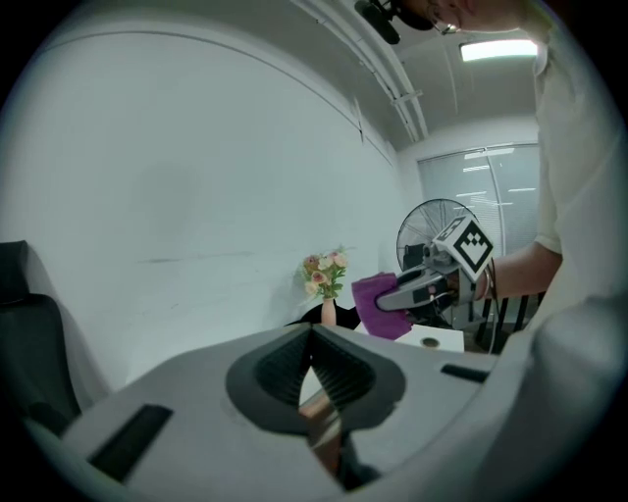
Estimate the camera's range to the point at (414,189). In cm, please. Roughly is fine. 193
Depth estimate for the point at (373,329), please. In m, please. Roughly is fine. 0.21
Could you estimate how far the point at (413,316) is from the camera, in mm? 199
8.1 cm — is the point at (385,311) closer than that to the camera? No.
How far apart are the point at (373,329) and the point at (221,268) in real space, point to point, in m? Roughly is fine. 0.44
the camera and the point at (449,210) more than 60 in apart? No.
